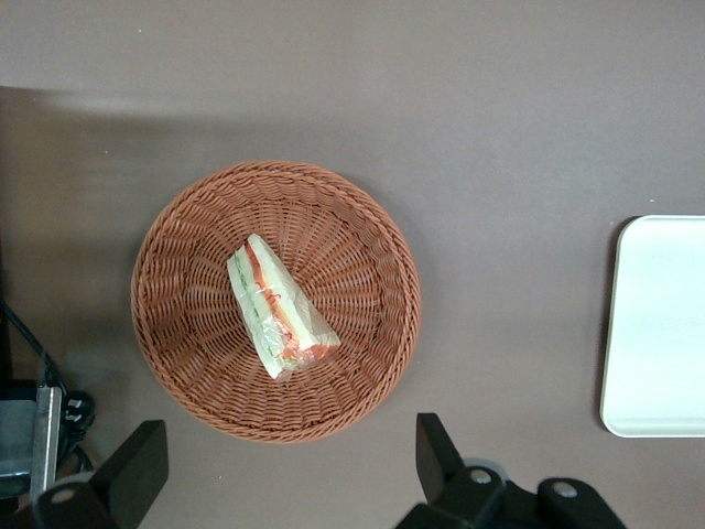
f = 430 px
If a gripper carried one of them right in front of its camera, which would leave more of the scene visible, the round reddish-brown basket seen at x=166, y=332 or the sandwich seen at x=281, y=310?
the sandwich

Would someone be mistaken to describe the sandwich seen at x=281, y=310 as smaller than the round reddish-brown basket seen at x=166, y=332?
no

